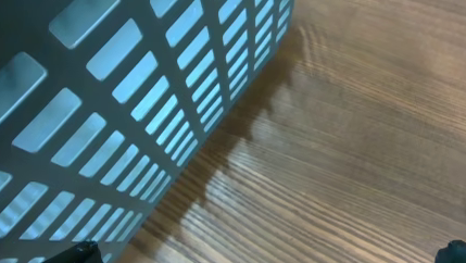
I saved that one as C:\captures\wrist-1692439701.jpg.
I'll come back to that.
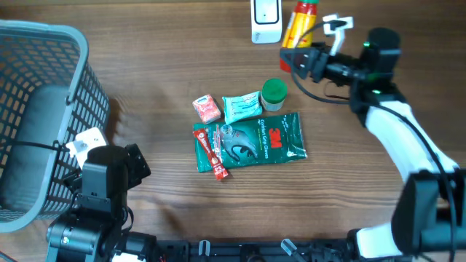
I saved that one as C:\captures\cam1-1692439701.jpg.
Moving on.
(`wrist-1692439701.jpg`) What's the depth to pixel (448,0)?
381 mm
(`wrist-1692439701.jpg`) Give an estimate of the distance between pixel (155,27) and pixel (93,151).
65 mm
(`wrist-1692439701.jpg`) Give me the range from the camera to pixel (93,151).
173 mm
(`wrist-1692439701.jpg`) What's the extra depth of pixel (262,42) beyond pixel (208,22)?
98 mm
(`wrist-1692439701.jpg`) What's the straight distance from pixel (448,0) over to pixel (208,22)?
334 mm
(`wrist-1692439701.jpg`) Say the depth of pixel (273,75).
378 mm
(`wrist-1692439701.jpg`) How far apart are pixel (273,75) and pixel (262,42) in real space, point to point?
87 mm
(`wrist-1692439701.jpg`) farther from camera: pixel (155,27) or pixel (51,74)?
Pixel (155,27)
